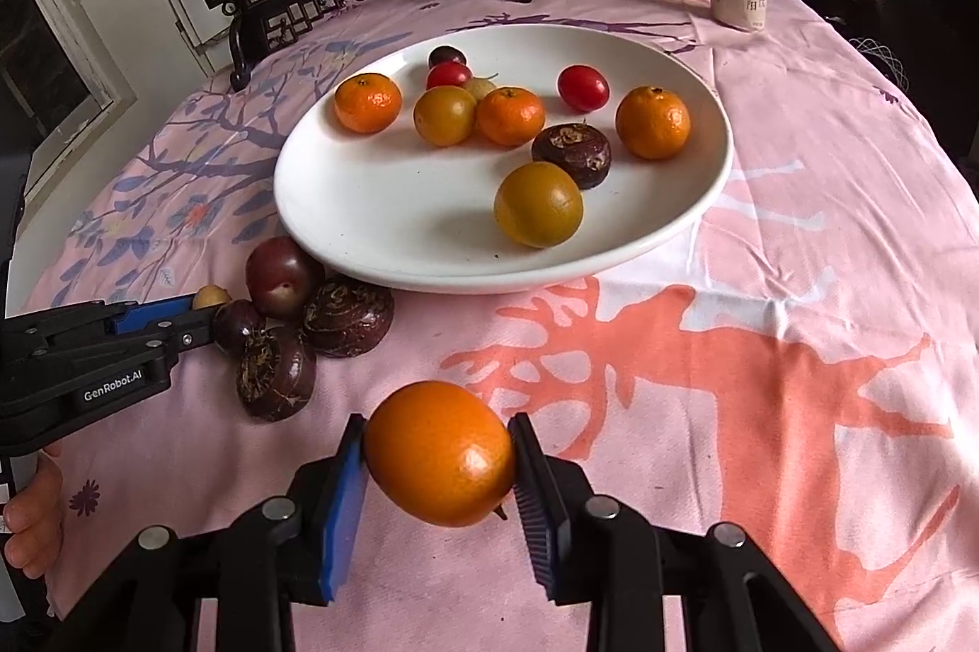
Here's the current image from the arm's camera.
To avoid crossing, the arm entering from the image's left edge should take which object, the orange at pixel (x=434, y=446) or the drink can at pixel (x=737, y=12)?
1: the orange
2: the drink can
1: the orange
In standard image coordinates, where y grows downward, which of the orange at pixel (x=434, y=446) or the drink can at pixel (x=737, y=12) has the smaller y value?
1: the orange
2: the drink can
2: the drink can
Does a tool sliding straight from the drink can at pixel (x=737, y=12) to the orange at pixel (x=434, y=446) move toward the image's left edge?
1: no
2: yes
2: yes
